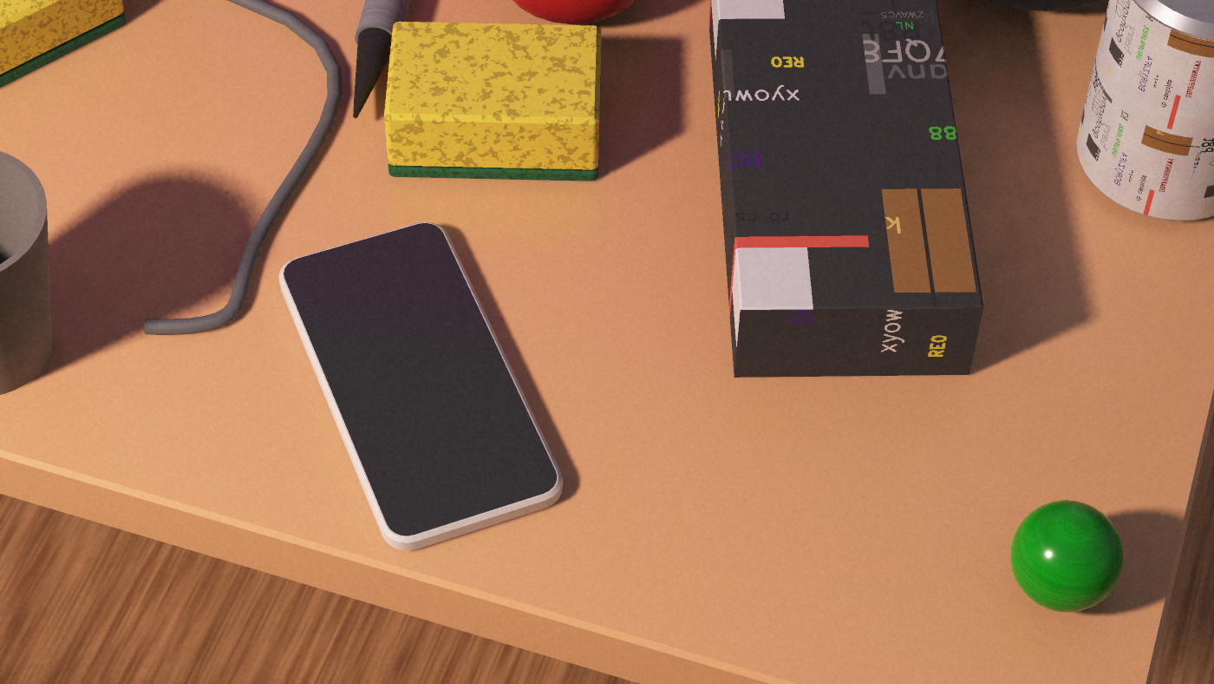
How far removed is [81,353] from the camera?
0.971 metres

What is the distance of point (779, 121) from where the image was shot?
3.263ft

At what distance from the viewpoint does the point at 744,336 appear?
948 mm

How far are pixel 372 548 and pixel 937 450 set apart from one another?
0.707 feet

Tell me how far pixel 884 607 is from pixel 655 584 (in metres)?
0.083

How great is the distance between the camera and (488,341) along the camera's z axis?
0.968m

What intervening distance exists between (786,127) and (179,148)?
252 mm

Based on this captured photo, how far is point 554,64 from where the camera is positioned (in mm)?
1021

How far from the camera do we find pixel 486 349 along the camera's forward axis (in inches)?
38.00

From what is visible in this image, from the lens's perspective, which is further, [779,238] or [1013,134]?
[1013,134]

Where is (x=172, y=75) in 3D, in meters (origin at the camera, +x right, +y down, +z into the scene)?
(-0.184, -0.113, 1.065)

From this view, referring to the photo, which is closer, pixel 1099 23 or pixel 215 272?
pixel 215 272

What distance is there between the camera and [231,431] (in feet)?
3.114

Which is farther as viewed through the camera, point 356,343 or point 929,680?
point 356,343

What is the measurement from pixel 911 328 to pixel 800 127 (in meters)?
0.100

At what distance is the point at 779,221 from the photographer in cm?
96.2

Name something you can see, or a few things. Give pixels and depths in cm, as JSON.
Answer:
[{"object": "ball", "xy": [1067, 555], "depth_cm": 87.6}, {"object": "sponge", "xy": [493, 101], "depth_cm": 100.8}]

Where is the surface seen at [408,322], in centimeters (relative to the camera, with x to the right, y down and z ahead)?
(-7.7, -0.8, 97.3)
